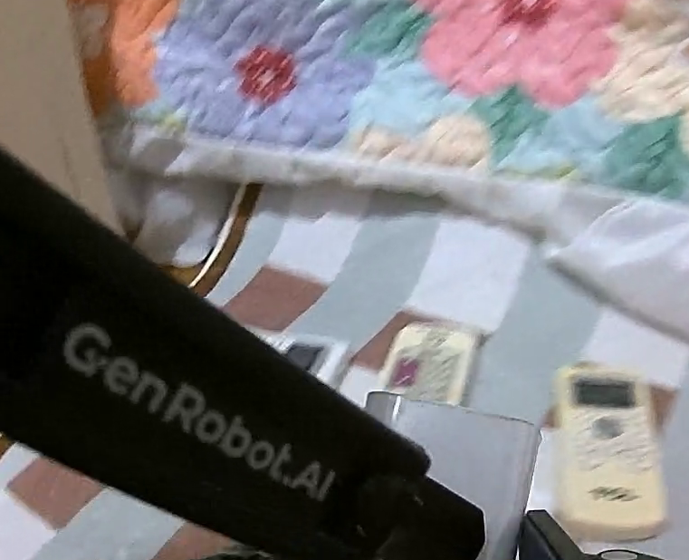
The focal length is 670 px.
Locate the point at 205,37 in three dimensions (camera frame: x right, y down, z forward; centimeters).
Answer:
(-10.9, -18.7, 48.9)

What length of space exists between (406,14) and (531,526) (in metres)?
0.426

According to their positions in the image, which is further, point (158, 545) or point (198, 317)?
point (158, 545)

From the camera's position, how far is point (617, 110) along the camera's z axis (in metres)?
0.403

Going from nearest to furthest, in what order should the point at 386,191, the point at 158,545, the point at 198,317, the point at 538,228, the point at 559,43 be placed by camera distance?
the point at 198,317
the point at 158,545
the point at 559,43
the point at 538,228
the point at 386,191

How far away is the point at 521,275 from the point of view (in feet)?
1.549

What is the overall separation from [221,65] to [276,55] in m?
0.043

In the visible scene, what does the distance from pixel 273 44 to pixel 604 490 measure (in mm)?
380

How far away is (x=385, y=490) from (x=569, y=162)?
1.313 ft

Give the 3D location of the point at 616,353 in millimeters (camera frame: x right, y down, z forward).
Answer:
(179, 46, 420)

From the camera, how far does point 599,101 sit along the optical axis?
0.410 meters

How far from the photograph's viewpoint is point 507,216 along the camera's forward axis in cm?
47.4

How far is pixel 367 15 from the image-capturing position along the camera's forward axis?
1.552 ft

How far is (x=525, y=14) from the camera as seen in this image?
0.434 metres

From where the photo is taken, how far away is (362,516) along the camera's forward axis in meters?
0.072

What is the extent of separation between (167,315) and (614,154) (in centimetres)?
41.2

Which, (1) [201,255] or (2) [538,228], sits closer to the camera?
(2) [538,228]

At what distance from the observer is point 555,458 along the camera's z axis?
0.354 meters

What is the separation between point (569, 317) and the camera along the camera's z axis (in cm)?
44.8

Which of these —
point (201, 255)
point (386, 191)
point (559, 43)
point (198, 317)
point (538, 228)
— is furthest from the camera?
point (201, 255)

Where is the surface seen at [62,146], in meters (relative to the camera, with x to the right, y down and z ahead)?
(-0.209, -0.103, 0.463)

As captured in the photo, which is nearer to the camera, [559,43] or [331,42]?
[559,43]
